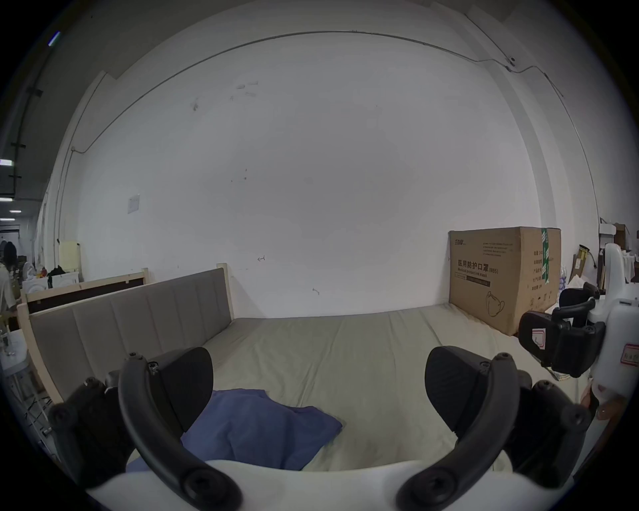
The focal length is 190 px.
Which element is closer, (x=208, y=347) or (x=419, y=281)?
(x=208, y=347)

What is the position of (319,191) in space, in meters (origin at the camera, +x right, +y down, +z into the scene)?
(-0.004, -0.394, 1.106)

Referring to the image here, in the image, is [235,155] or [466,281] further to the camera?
[235,155]

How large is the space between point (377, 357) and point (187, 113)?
2.272m

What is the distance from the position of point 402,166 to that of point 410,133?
287 millimetres

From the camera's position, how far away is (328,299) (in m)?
1.147

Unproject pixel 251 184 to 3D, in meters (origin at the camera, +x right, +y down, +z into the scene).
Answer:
(-0.448, -0.471, 1.126)

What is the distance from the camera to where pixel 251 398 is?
432 millimetres

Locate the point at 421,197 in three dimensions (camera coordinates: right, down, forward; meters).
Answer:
(0.651, -0.376, 1.067)

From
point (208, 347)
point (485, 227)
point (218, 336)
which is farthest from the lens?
point (485, 227)

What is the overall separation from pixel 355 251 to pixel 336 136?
0.756m

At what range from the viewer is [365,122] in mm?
1049

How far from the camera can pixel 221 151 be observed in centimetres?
112.1

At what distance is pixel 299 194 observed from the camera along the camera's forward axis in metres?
1.114

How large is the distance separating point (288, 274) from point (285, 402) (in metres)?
0.784

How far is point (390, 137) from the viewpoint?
104.5 centimetres

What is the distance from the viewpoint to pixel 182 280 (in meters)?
0.724

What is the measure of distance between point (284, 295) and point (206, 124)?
4.915ft

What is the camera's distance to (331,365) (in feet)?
2.041

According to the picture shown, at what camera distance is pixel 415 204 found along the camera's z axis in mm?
1074

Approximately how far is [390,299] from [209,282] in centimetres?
108.9

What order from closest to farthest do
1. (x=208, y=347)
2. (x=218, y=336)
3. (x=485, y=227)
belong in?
(x=208, y=347) < (x=218, y=336) < (x=485, y=227)
